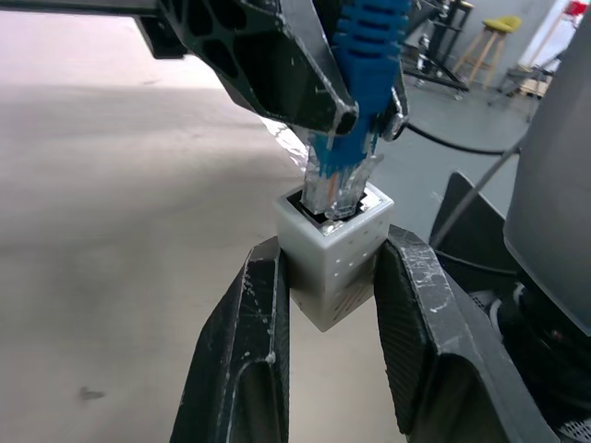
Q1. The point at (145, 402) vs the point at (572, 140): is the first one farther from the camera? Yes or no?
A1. no

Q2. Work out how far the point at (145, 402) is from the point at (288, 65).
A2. 0.117 m

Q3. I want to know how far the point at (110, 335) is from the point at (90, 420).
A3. 0.031 m

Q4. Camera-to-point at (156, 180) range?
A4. 0.221 m

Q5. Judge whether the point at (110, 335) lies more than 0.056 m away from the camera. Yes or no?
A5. yes

